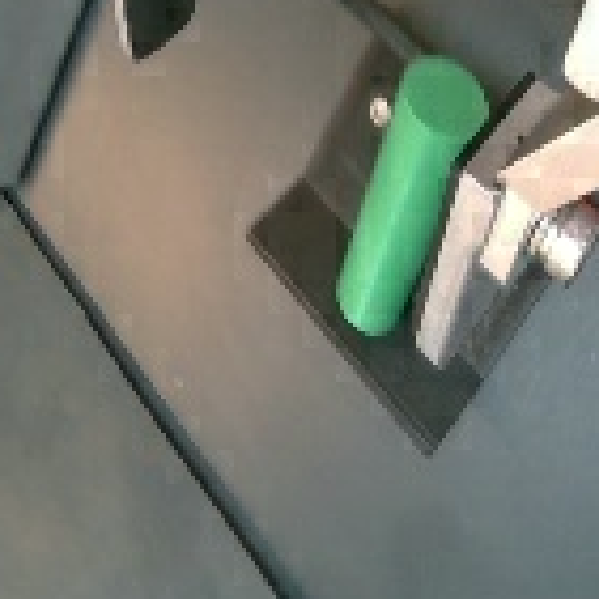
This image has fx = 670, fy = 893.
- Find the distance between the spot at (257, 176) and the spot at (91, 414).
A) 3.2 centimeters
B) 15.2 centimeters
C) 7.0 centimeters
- B)
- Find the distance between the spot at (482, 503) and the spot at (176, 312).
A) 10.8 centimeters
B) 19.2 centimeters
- B)
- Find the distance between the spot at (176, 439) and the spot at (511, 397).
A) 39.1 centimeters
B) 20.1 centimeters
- B)
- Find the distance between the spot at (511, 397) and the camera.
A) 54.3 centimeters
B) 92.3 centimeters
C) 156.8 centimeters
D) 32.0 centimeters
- D)
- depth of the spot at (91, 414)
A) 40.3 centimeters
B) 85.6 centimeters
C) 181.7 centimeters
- A)
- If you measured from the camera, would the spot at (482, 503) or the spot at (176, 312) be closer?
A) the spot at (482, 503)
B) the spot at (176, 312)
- A)
